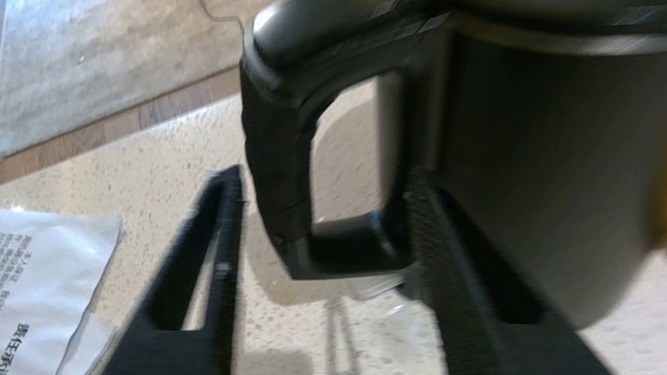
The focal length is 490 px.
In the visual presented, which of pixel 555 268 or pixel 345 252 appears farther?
pixel 345 252

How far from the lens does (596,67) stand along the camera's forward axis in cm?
12.5

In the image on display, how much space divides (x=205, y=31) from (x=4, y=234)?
5.611ft

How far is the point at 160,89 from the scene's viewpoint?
5.698 ft

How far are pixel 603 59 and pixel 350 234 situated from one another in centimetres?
13.2

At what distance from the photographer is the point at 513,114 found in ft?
0.467

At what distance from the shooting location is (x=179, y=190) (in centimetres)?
34.1

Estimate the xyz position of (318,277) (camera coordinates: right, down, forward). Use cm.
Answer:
(-0.8, 4.1, 21.9)

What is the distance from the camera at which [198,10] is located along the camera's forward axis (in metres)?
1.972

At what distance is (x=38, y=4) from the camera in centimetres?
222.0

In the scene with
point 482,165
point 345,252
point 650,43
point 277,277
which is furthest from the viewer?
point 277,277

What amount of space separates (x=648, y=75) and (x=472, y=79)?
0.134ft

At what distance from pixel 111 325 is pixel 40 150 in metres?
1.661

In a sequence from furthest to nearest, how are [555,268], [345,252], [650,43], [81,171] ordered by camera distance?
[81,171]
[345,252]
[555,268]
[650,43]

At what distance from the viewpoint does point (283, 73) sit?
0.128 meters

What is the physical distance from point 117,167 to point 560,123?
1.063 feet

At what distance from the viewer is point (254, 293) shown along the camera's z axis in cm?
29.0

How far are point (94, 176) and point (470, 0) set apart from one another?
0.328 meters

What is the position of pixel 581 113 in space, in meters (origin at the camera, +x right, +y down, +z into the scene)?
(0.066, -0.020, 0.137)

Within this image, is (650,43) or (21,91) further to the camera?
(21,91)

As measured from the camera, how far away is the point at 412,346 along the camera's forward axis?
0.261m

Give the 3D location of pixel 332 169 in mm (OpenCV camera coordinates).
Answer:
(-2, -13, 332)
